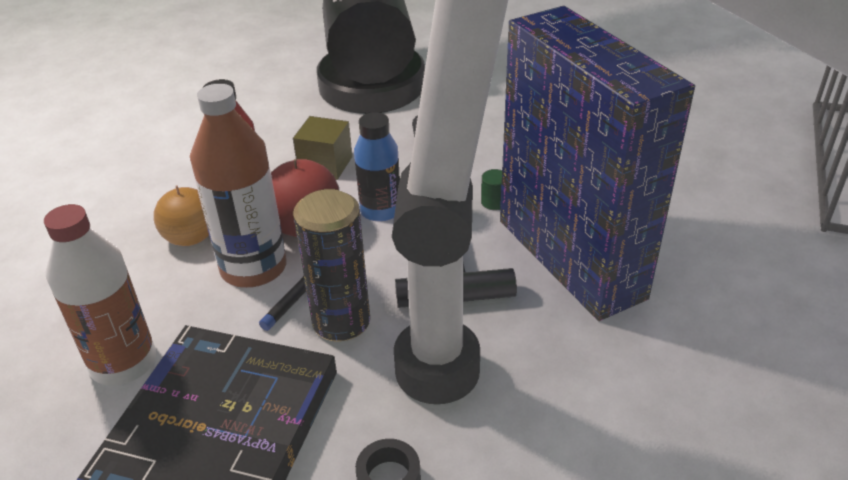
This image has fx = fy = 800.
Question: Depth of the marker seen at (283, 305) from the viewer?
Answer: Approx. 0.728 m.

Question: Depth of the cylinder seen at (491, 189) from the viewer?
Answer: Approx. 0.827 m.

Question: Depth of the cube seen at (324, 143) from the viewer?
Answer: Approx. 0.867 m.

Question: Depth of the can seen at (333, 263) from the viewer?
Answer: Approx. 0.643 m.

